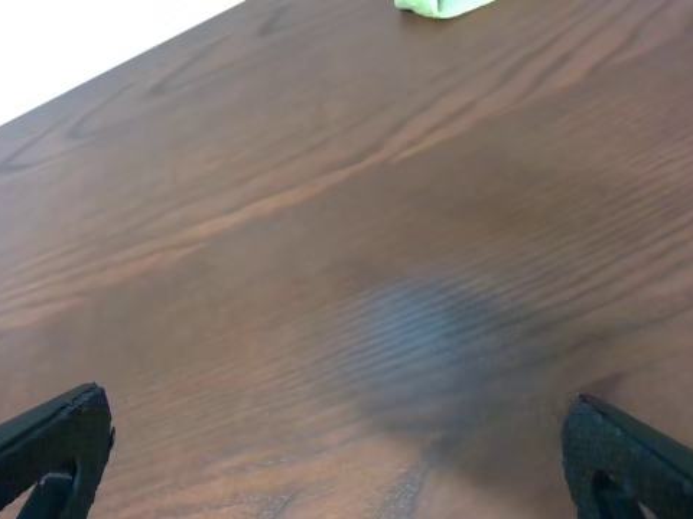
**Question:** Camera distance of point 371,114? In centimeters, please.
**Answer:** 35.4cm

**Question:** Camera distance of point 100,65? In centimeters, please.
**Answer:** 57.3cm

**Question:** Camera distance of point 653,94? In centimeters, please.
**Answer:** 28.3cm

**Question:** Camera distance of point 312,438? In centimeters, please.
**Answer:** 23.5cm

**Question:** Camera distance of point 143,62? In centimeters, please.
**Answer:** 53.2cm

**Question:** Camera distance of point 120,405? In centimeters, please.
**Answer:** 28.2cm

